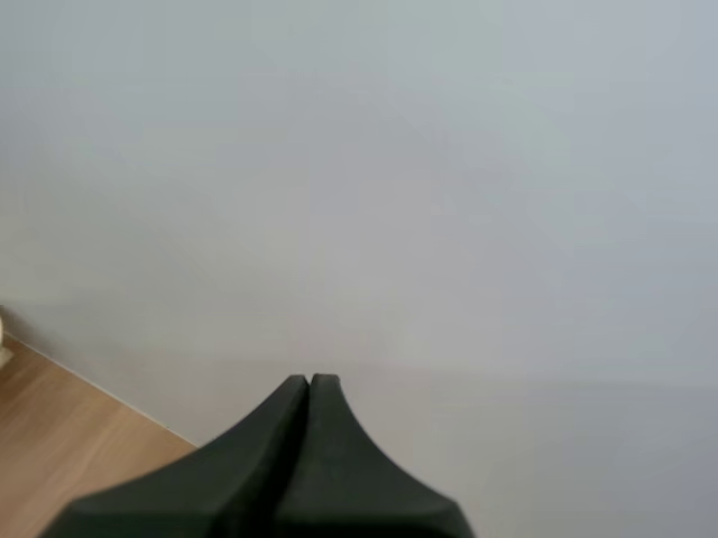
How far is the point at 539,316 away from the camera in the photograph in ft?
0.83

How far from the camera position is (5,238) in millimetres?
411

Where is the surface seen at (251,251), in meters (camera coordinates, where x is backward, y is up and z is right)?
(-0.302, 0.015, -0.076)

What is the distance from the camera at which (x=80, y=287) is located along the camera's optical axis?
0.41m

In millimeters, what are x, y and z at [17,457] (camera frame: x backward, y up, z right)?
(-466, -199, -372)

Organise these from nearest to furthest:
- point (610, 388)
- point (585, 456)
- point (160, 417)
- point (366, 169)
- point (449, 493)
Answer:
point (366, 169), point (610, 388), point (585, 456), point (449, 493), point (160, 417)

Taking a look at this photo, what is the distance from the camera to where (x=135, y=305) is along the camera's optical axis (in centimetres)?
39.7

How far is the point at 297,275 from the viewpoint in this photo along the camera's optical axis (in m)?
0.30

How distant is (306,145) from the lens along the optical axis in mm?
240

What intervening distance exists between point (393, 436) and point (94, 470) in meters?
0.35

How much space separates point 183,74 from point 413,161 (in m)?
0.14

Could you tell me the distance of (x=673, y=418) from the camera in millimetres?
264

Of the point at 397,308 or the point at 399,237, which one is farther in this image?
the point at 397,308

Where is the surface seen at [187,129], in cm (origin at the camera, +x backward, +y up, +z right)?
(-25.9, 8.7, -10.4)

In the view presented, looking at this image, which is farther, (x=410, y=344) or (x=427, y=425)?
(x=427, y=425)

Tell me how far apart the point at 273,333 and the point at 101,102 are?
197 mm

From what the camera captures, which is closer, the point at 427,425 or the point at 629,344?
the point at 629,344

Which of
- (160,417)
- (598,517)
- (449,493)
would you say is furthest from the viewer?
(160,417)

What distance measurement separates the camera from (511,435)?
12.70 inches

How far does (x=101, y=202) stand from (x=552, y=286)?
320 mm

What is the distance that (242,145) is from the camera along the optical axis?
25.3cm

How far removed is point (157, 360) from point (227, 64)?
328 mm

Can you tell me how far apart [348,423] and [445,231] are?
0.559 feet
